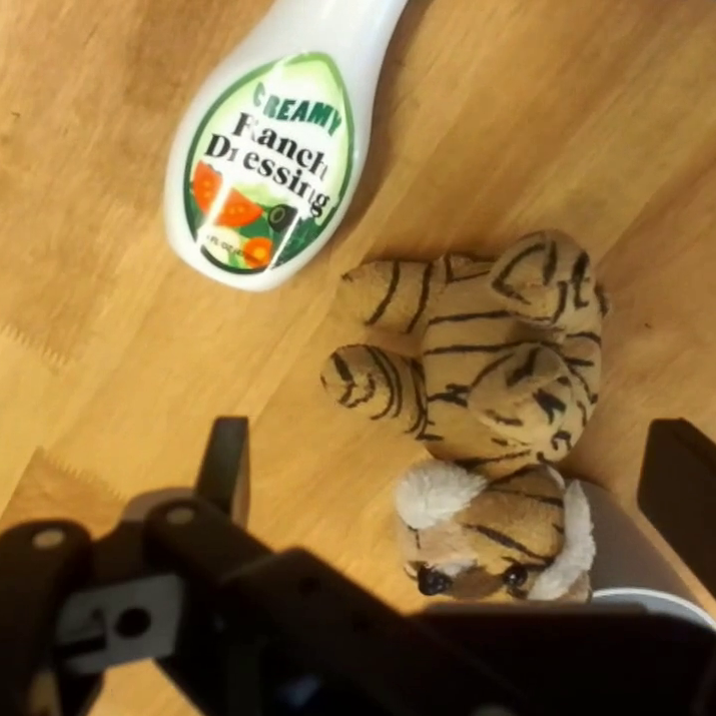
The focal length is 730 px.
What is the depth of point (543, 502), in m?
0.237
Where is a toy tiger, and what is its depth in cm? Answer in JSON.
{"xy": [492, 397], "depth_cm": 21.8}
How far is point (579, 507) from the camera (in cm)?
24.2
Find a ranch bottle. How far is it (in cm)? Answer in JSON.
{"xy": [274, 126], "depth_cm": 22.7}
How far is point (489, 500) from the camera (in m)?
0.233
